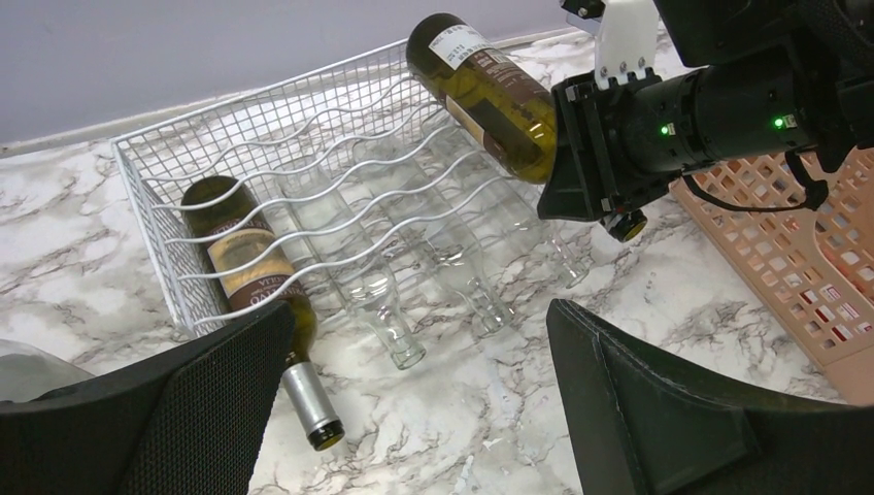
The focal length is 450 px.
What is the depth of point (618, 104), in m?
0.29
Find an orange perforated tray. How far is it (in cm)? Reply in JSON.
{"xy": [799, 253], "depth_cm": 43.5}
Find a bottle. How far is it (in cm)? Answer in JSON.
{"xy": [493, 97], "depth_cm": 38.6}
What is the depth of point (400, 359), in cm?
40.2
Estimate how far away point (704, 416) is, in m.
0.06
